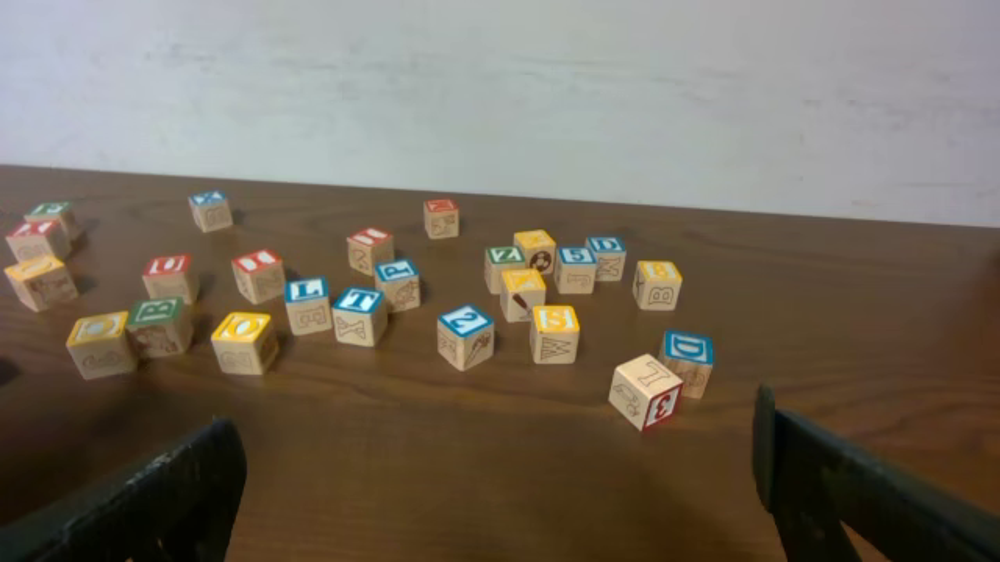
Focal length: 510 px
- How far does the block at pixel (644, 397) sit from the gripper fingertips?
a) 10.8 cm
b) 22.0 cm
c) 44.8 cm
- b)
- Quick check: fingertips to the cube at pixel (99, 345), along the approach axis, how far?
a) 20.1 cm
b) 9.9 cm
c) 82.8 cm
d) 40.8 cm
- a)
- Quick one: lateral offset from the jaws to the cube at pixel (99, 345)?
a) left by 25.5 cm
b) right by 25.5 cm
- a)
